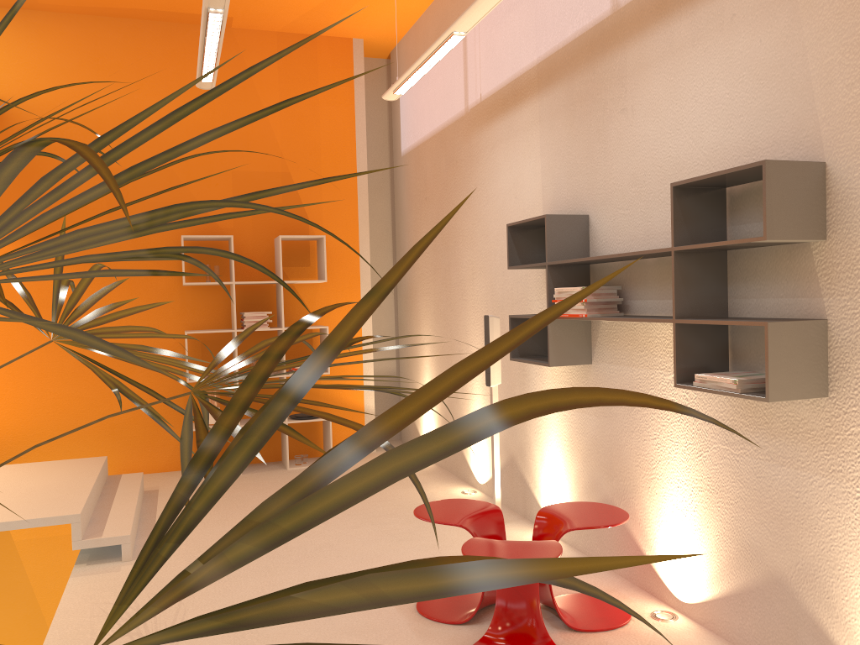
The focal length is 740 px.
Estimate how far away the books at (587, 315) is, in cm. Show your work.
Endpoints: (560, 315), (621, 314)
True size ≈ 29.9 cm
Size in the image = √((621 - 560)² + (315 - 314)²) = 61 px
Depth = focal length · true size / size in the image = 740 · 29.9 / 61 = 362.7 cm
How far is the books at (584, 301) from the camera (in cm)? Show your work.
Endpoints: (552, 300), (623, 300)
True size ≈ 35.1 cm
Size in the image = 623 - 552 = 71 px
Depth = focal length · true size / size in the image = 740 · 35.1 / 71 = 365.8 cm
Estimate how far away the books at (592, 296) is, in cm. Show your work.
Endpoints: (553, 296), (619, 295)
True size ≈ 32.5 cm
Size in the image = √((619 - 553)² + (296 - 295)²) = 66 px
Depth = focal length · true size / size in the image = 740 · 32.5 / 66 = 364.4 cm
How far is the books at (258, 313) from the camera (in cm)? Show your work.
Endpoints: (242, 314), (272, 313)
True size ≈ 25.9 cm
Size in the image = √((272 - 242)² + (314 - 313)²) = 30 px
Depth = focal length · true size / size in the image = 740 · 25.9 / 30 = 638.9 cm
